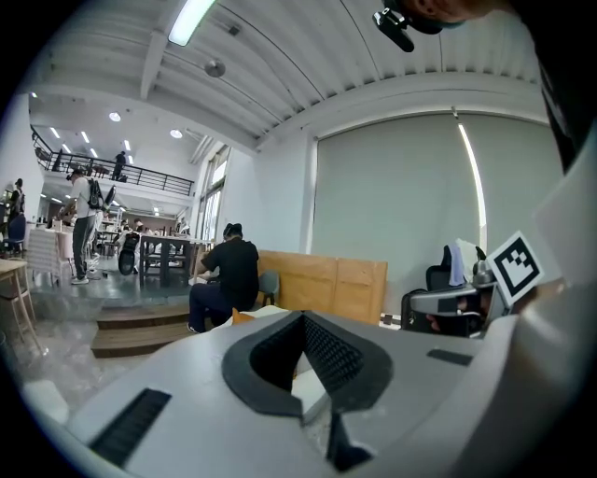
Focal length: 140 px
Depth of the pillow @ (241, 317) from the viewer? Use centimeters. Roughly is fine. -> 85 cm
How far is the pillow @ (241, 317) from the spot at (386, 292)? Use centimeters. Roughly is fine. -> 123 cm
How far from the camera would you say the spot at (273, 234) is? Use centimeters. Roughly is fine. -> 176 cm
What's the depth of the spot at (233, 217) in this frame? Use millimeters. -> 2483 mm
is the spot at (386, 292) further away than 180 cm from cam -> No
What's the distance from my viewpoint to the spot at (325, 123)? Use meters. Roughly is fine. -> 1.49 m
